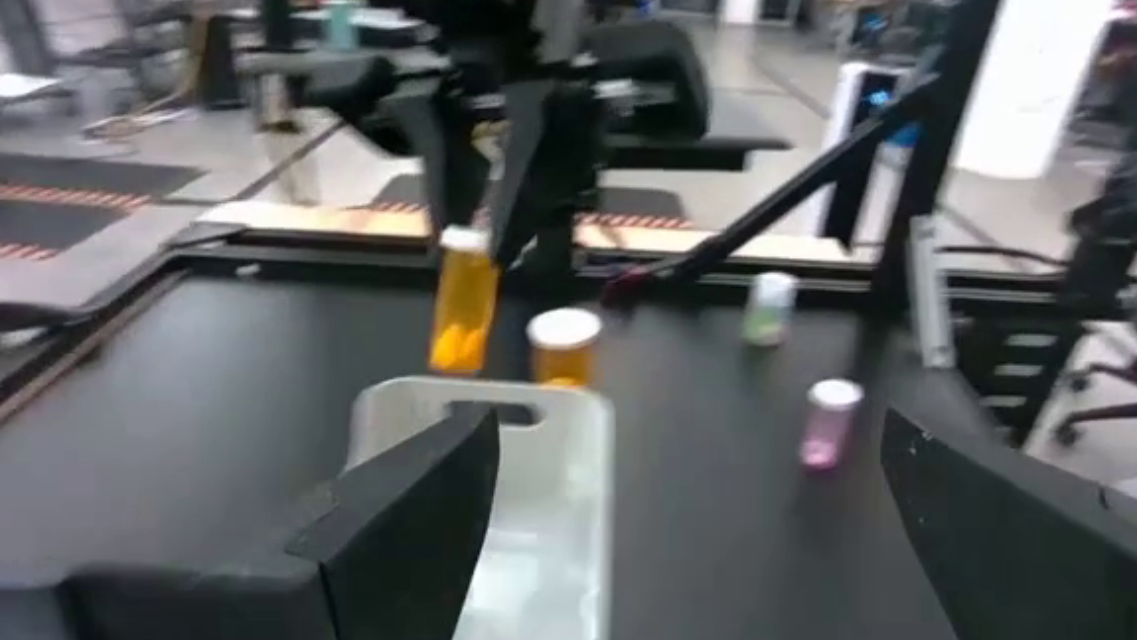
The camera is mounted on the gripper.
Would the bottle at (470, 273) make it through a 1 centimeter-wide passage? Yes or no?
no
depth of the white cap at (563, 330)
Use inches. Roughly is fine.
roughly 18 inches
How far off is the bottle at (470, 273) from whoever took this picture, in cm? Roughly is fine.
roughly 27 centimeters
